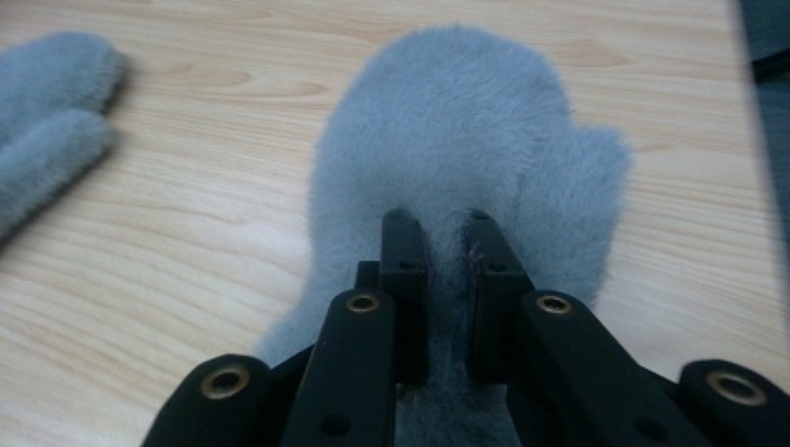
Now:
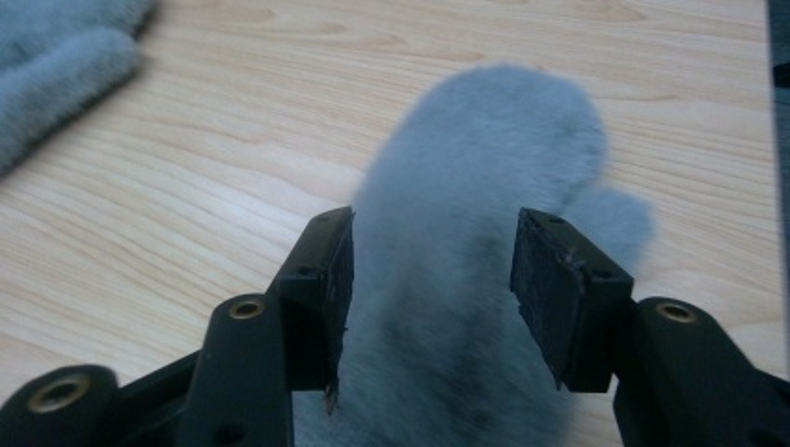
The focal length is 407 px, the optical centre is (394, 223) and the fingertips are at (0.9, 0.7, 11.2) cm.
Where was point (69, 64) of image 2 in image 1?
[36, 153]
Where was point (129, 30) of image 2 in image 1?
[98, 107]
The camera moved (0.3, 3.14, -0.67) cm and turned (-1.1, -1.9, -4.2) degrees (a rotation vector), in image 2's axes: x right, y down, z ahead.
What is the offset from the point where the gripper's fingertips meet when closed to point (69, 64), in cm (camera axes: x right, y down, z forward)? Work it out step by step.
In image 1: (36, 153)
Lens distortion: small
Corrected for the turn = (36, 153) rotated by (1.1, 1.9, 4.2) degrees = (64, 122)
Parallax in y = 122 − 64 = 58 px
Pixels from centre = 122 − 223 = -101 px
Depth = (focal length × move down − pixels from centre × move ahead) ÷ parallax = (407 × 3.14 − (-101) × (-0.67)) ÷ 58 = (1277.98 − 67.67) ÷ 58 = 1210.31 ÷ 58 = 20.9 cm
Right of the camera ≈ -16.9 cm
Down from the camera ≈ -8.3 cm
Offset = (right, down, depth) − fingertips = (-16.9, -8.3, 20.9) − (0.9, 0.7, 11.2) = (-17.8, -9.0, 9.7) cm
Would the fingertips close on that exact spot? no
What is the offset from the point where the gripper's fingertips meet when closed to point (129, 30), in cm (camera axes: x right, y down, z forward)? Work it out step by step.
In image 1: (98, 107)
Lens distortion: small
Corrected for the turn = (98, 107) rotated by (1.1, 1.9, 4.2) degrees = (126, 81)
Parallax in y = 81 − 30 = 51 px
Pixels from centre = 81 − 223 = -142 px
Depth = (focal length × move down − pixels from centre × move ahead) ÷ parallax = (407 × 3.14 − (-142) × (-0.67)) ÷ 51 = (1277.98 − 95.14) ÷ 51 = 1182.84 ÷ 51 = 23.2 cm
Right of the camera ≈ -15.3 cm
Down from the camera ≈ -11.1 cm
Offset = (right, down, depth) − fingertips = (-15.3, -11.1, 23.2) − (0.9, 0.7, 11.2) = (-16.2, -11.8, 12.0) cm
Would the fingertips close on that exact spot? no
